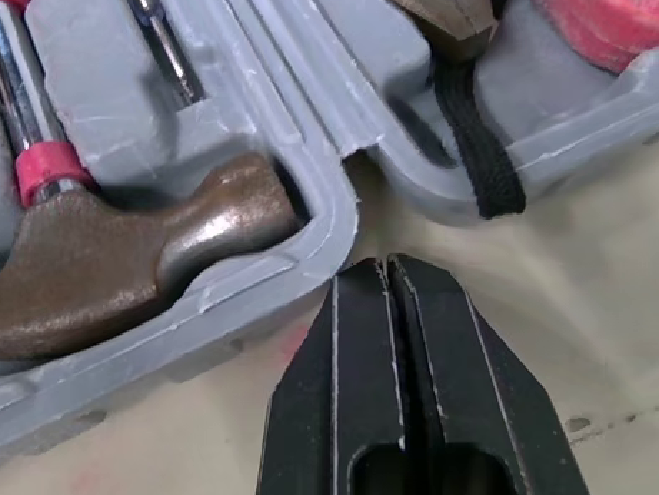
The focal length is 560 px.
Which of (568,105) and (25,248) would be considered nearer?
(25,248)

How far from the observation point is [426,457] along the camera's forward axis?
0.06 meters

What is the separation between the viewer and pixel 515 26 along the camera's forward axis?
0.12 m

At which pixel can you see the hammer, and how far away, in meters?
[87, 265], 0.090 meters

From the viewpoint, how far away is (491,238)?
0.363ft

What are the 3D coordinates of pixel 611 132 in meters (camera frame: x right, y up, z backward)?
(0.049, 0.020, -0.096)

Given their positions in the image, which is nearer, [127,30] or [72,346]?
[72,346]

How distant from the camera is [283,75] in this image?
102mm

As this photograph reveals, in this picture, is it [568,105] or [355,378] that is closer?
[355,378]

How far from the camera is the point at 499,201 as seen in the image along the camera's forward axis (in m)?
0.09

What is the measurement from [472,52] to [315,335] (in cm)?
6.6

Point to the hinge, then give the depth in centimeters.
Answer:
[339, 132], 9.8 centimeters

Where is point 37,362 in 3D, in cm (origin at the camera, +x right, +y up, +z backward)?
(-4.7, -1.8, -9.0)

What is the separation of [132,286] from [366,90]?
0.05m

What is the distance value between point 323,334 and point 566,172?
5.0 centimetres

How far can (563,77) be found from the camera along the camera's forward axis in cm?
11.6

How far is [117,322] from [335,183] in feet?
0.14

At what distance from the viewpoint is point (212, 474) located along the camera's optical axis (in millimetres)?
98

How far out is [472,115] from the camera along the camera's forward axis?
99 millimetres
